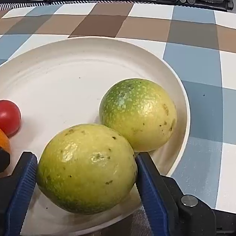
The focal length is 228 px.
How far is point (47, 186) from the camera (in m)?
0.104
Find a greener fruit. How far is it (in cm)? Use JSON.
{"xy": [138, 114], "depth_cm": 13.8}
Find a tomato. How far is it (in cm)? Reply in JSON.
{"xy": [3, 116], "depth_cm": 18.1}
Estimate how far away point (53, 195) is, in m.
0.105
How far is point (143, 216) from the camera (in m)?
0.141
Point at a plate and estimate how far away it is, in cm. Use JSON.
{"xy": [67, 76], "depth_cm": 24.8}
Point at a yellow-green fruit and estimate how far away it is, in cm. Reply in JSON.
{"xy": [86, 169], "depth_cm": 9.9}
